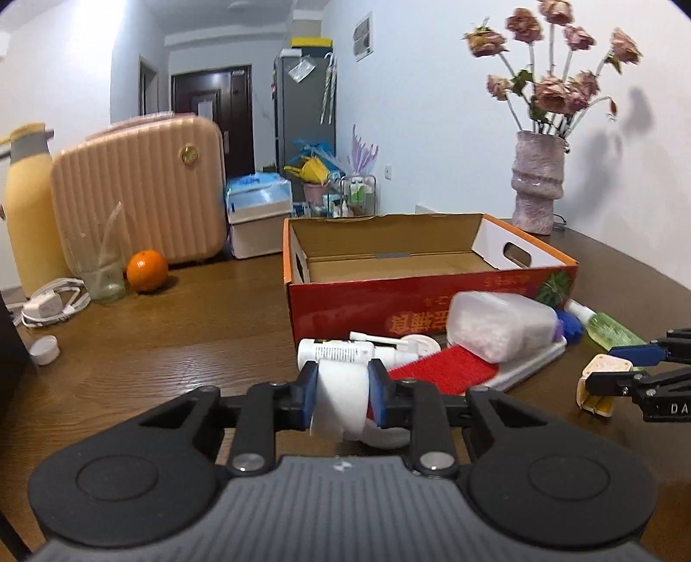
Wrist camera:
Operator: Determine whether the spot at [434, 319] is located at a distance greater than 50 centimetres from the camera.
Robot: No
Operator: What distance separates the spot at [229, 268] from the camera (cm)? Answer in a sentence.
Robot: Seen from the camera, the spot at [229, 268] lies at a depth of 47.6 centimetres.
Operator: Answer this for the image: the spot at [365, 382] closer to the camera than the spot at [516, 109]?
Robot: Yes
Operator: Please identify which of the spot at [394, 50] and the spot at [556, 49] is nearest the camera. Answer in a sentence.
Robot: In the depth comparison of the spot at [394, 50] and the spot at [556, 49], the closer one is the spot at [556, 49].
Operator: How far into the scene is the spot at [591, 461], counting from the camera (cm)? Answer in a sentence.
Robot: Measured from the camera, the spot at [591, 461] is 4.7 centimetres away.
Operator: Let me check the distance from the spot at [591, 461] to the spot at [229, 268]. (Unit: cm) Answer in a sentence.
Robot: Measured point to point, the spot at [591, 461] and the spot at [229, 268] are 49.2 centimetres apart.
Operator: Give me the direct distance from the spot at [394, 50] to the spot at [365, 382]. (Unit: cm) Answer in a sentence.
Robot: Measured point to point, the spot at [394, 50] and the spot at [365, 382] are 202.4 centimetres apart.
